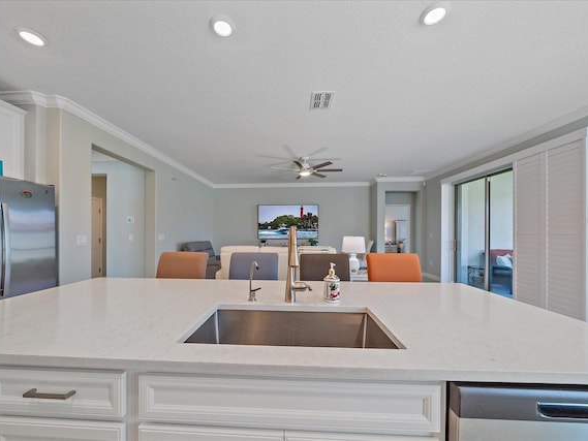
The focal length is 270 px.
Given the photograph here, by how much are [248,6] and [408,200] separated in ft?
22.7

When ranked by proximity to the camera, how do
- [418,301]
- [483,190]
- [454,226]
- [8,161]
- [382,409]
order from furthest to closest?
1. [454,226]
2. [483,190]
3. [8,161]
4. [418,301]
5. [382,409]

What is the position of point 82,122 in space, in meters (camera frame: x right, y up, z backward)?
(-2.36, 1.09, -2.95)

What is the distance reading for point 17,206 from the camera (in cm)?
222

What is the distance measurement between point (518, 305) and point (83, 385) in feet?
5.69

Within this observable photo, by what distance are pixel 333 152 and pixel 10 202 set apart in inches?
156

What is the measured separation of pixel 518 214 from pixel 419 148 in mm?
1637

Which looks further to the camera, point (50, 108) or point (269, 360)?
point (50, 108)

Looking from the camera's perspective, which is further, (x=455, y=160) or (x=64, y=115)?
(x=455, y=160)

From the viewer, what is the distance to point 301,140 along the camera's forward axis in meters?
3.96

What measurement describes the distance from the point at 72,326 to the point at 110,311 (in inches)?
7.3

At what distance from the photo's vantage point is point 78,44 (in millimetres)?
1850

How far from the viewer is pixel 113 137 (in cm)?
345

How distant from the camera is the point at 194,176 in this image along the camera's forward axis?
6.25 m

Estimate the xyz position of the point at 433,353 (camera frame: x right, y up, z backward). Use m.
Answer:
(0.39, -0.37, -0.76)

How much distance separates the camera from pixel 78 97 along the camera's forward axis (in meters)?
2.62

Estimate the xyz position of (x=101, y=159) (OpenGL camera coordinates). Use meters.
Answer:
(-3.58, 1.13, -4.93)

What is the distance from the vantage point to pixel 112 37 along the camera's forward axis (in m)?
1.78

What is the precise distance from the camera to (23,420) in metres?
0.73

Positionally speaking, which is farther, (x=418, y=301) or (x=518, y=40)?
(x=518, y=40)

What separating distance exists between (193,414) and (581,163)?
13.5ft

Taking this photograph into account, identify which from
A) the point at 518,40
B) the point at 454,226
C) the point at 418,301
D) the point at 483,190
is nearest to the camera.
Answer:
the point at 418,301

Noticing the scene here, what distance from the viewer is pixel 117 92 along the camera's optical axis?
2.51 meters
